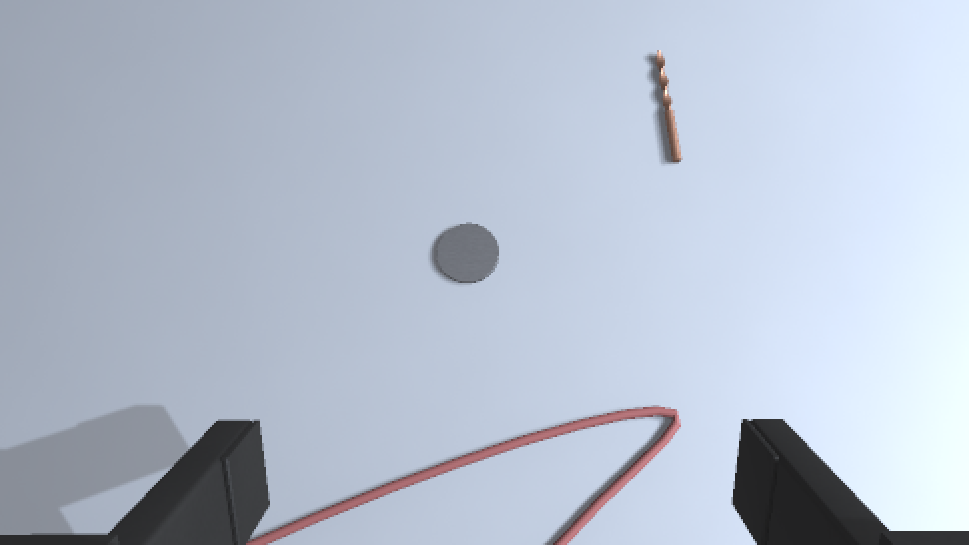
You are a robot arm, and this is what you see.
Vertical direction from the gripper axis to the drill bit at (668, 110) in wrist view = Up.
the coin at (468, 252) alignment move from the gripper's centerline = Left 1.3 cm, then up 0.9 cm.
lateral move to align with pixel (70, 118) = Left 18.6 cm.
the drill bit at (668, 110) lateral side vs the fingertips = Right.
